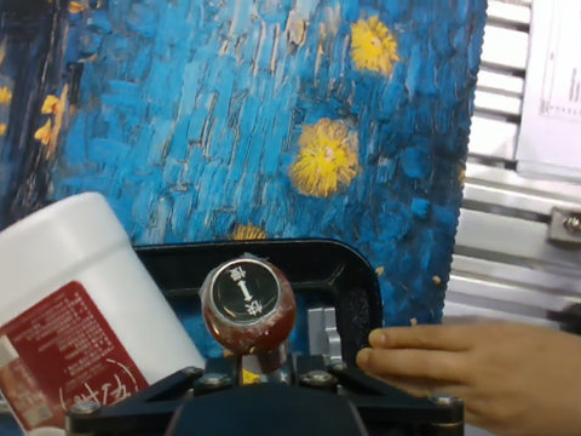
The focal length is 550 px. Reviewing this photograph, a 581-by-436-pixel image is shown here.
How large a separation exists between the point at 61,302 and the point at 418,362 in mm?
255

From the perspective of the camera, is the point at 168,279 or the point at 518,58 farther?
the point at 518,58

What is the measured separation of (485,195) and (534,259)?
6.9 centimetres

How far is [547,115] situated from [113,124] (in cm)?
37.0

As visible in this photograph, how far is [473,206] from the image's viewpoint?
0.474 m

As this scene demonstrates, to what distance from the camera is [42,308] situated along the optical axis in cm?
32.9

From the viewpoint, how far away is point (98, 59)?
45.3 cm

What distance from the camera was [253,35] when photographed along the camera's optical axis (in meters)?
0.462

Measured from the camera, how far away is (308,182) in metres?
0.463

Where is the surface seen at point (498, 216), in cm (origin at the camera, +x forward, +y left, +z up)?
(47.5, -17.8, 0.2)

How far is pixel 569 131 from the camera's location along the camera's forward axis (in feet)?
1.575

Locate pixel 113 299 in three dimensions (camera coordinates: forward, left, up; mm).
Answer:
(342, 111, -51)

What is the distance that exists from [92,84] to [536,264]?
406 millimetres

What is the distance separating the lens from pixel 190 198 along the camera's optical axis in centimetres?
45.5

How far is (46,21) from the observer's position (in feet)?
1.478

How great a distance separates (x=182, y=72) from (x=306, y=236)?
0.570ft

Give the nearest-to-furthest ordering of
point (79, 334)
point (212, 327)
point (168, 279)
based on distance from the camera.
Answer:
point (212, 327)
point (79, 334)
point (168, 279)

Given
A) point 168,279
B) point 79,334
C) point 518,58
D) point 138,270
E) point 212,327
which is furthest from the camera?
point 518,58

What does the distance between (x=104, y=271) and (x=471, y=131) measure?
1.053 feet

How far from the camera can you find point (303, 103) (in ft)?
1.524

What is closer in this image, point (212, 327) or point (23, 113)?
point (212, 327)

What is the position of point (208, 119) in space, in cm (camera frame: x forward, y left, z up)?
(45.8, 6.9, 8.3)
